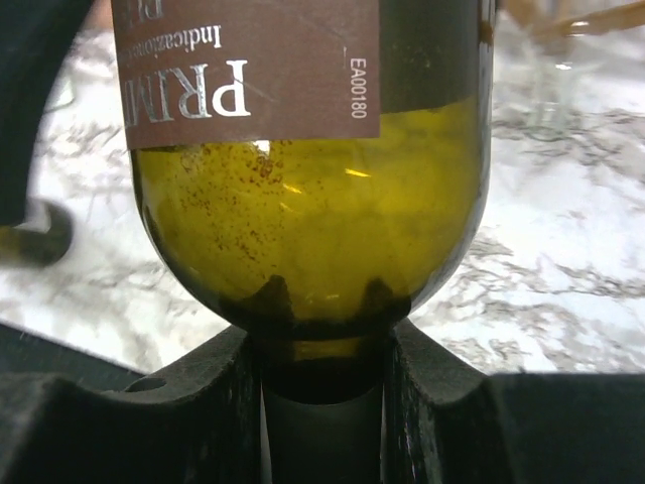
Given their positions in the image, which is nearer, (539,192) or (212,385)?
(212,385)

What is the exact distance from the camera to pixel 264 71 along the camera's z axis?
0.230 feet

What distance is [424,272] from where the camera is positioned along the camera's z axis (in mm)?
87

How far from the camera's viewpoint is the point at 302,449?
110 mm

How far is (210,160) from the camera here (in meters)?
0.076

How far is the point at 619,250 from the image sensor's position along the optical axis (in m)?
0.369

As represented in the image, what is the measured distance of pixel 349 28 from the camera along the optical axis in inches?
2.71

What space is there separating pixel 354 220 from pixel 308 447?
0.211 ft

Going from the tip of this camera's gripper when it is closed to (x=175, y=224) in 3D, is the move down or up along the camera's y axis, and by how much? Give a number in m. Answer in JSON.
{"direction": "up", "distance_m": 0.023}

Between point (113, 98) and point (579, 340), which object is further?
point (113, 98)

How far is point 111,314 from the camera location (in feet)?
1.452

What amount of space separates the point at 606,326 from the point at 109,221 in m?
0.481

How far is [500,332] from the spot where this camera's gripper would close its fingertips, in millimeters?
282

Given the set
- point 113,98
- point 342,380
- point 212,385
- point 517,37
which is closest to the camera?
point 212,385

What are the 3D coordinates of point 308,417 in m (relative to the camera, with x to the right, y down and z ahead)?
(-0.003, 0.043, 0.105)

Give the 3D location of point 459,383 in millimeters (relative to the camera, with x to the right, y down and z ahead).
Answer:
(23, 23, 71)

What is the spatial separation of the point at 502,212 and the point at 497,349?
0.123 metres

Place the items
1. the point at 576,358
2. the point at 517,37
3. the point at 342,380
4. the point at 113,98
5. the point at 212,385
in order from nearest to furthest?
1. the point at 212,385
2. the point at 342,380
3. the point at 576,358
4. the point at 517,37
5. the point at 113,98

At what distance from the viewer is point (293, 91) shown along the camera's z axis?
7.1 cm

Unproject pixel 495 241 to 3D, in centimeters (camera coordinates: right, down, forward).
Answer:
(15.7, 0.0, 38.8)

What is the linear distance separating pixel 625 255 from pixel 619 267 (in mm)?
12

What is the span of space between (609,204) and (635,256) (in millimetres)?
51

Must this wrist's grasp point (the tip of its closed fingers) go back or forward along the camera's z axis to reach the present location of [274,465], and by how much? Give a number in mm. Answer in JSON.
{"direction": "back", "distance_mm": 34}

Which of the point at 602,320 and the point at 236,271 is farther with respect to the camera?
the point at 602,320

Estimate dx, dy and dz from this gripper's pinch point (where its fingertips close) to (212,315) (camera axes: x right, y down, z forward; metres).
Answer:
(-0.108, 0.050, 0.275)

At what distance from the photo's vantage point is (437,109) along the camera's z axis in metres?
0.078

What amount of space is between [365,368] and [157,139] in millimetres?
67
